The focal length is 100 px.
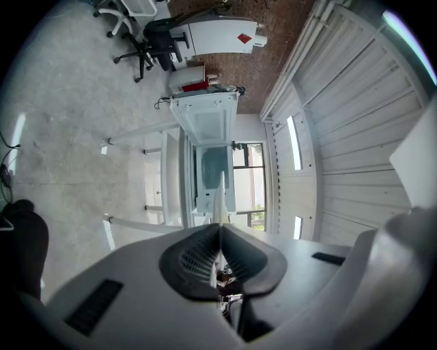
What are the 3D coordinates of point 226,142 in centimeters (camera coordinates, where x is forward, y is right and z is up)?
(56.4, 3.9, 17.2)

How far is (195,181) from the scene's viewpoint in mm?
580

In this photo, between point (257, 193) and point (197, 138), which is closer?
point (197, 138)

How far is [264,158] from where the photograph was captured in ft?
10.647

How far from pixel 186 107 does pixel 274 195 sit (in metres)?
3.336

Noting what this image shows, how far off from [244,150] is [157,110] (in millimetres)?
2736

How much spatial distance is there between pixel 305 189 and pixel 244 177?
181.8 centimetres

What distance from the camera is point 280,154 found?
2788 millimetres

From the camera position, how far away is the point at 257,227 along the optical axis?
3.131m

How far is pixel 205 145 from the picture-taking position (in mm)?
580

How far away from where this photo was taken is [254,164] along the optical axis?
329.0 cm

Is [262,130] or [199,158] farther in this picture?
[262,130]

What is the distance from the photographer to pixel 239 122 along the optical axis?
3.225m

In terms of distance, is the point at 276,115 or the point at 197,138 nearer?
the point at 197,138

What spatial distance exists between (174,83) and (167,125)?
1.682 m

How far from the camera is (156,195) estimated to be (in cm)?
115.8

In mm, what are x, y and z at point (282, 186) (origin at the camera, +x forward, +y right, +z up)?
(2756, 1860, -391)
